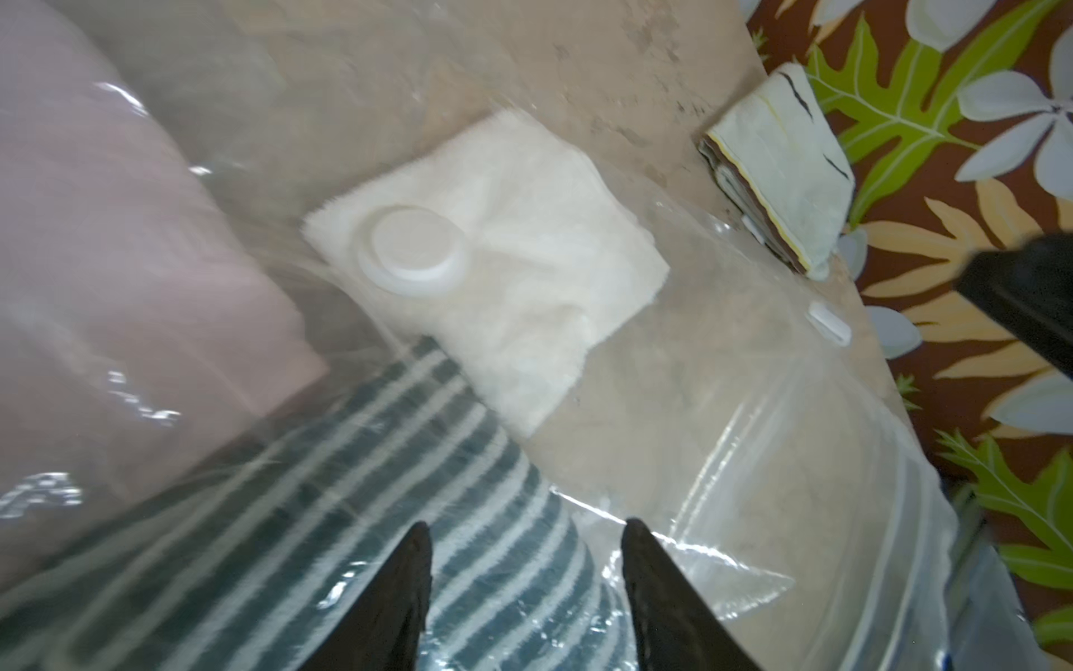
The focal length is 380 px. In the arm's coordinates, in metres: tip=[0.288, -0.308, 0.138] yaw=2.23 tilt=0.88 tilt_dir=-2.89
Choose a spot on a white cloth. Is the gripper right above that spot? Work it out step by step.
White cloth: at (568, 267)
Spot straight below the gripper: (457, 510)
Offset right in the image ~ 0.063 m
Offset up in the image ~ 0.124 m
Image right, in the arm's axes = (cos(yaw), sin(yaw)) = (cos(2.23), sin(2.23)) = (-0.612, 0.790)
Image up, in the arm's axes = (-sin(yaw), cos(yaw)) = (-0.790, -0.612)
Move = offset right * image right + offset up * image up = 0.063 * (-0.612, 0.790) + 0.124 * (-0.790, -0.612) = (-0.137, -0.026) m
Target = tip + move = (0.288, -0.308) + (-0.137, -0.026) = (0.151, -0.334) m
Distance to move = sqrt((-0.137)**2 + (-0.026)**2) = 0.139 m
Lined up (within 0.02 m)? 0.139 >= 0.02, so no
